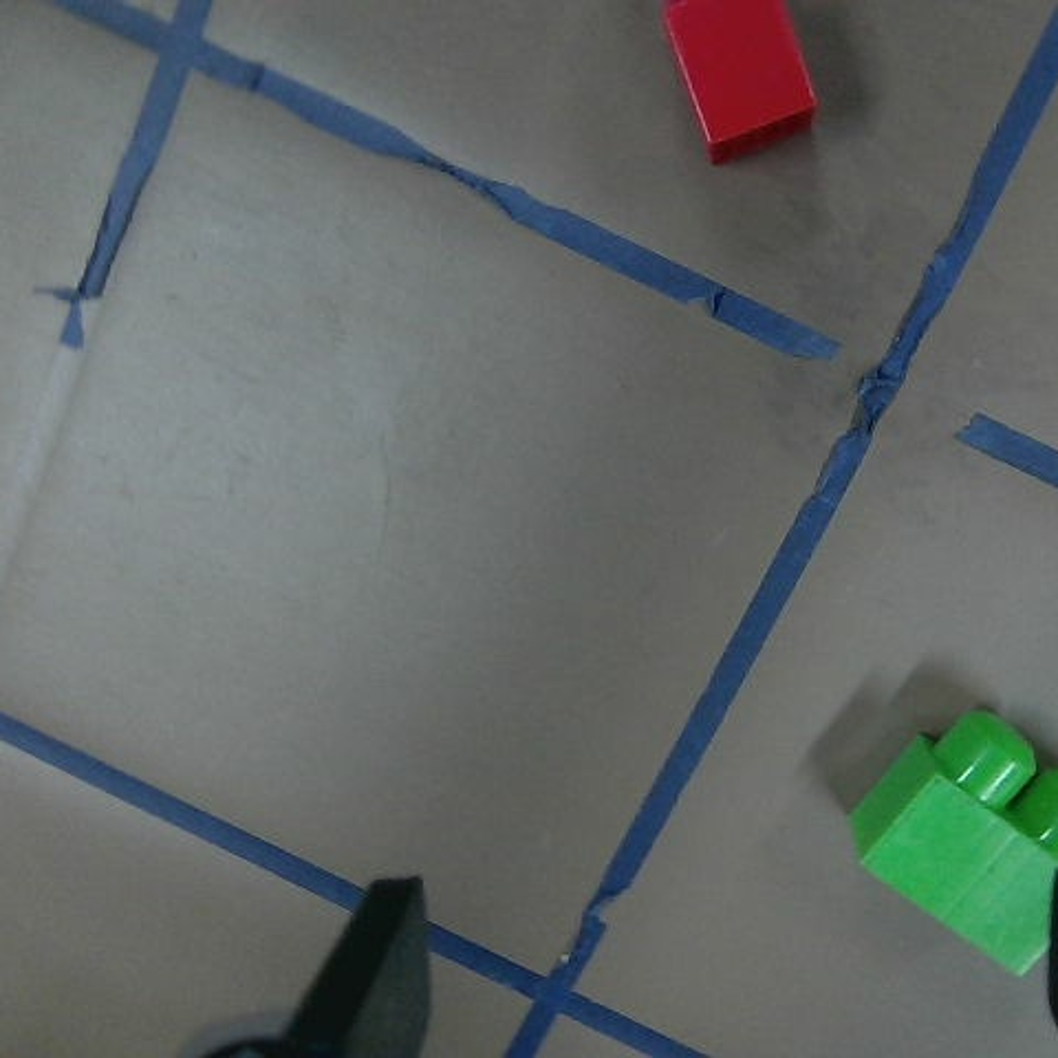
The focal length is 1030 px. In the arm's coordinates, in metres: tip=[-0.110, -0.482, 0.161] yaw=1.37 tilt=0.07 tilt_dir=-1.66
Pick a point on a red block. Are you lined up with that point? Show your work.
Red block: pixel (737, 45)
Spot straight below the gripper: (731, 640)
Gap right in the image ≈ 0.003 m
Gap up in the image ≈ 0.170 m
Image right, in the arm's axes = (cos(yaw), sin(yaw)) = (cos(1.37), sin(1.37)) = (0.199, 0.980)
Image up, in the arm's axes = (-sin(yaw), cos(yaw)) = (-0.980, 0.199)
Move = gap right * image right + gap up * image up = 0.003 * (0.199, 0.980) + 0.170 * (-0.980, 0.199) = (-0.166, 0.037) m
New position = tip + move = (-0.110, -0.482) + (-0.166, 0.037) = (-0.276, -0.445) m
Distance to move = sqrt((-0.166)^2 + 0.037^2) = 0.170 m
Lined up (within 0.02 m)? 0.170 >= 0.02, so no
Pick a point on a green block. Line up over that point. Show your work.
Green block: pixel (968, 832)
Spot straight below the gripper: (731, 640)
Gap right in the image ≈ 0.071 m
Gap up in the image ≈ -0.052 m
Image right, in the arm's axes = (cos(yaw), sin(yaw)) = (cos(1.37), sin(1.37)) = (0.199, 0.980)
Image up, in the arm's axes = (-sin(yaw), cos(yaw)) = (-0.980, 0.199)
Move = gap right * image right + gap up * image up = 0.071 * (0.199, 0.980) + (-0.052) * (-0.980, 0.199) = (0.065, 0.059) m
New position = tip + move = (-0.110, -0.482) + (0.065, 0.059) = (-0.045, -0.423) m
Distance to move = sqrt(0.065^2 + 0.059^2) = 0.088 m
Lined up to begin with (within 0.02 m)? 0.088 >= 0.02, so no
